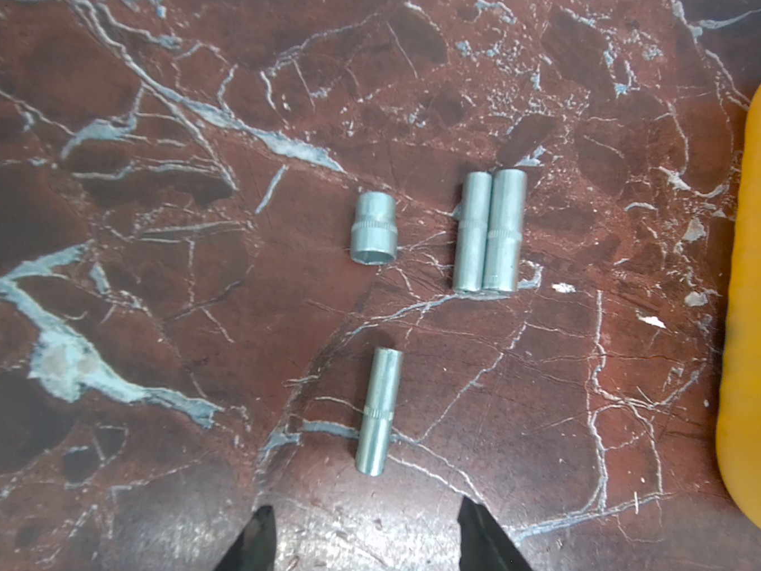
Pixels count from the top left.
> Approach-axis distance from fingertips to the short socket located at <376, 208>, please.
The short socket located at <376, 208>: 8.0 cm.
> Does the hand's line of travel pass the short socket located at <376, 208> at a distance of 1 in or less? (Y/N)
N
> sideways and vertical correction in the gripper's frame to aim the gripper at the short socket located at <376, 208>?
It's 0.3 cm to the right and 5.5 cm up in the gripper's frame.
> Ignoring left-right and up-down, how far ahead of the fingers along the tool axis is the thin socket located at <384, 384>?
It's 5.5 cm.
